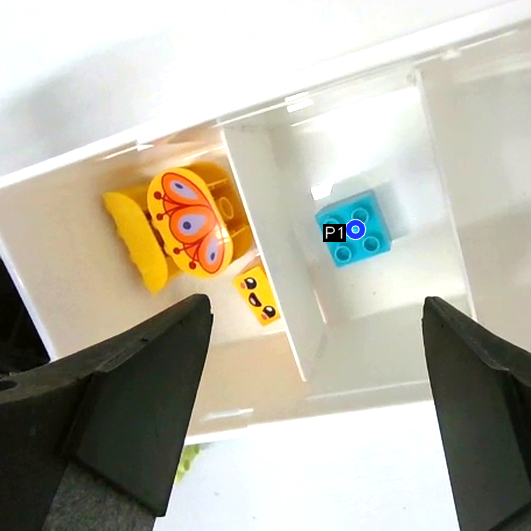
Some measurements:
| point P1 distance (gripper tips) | 10.1 cm |
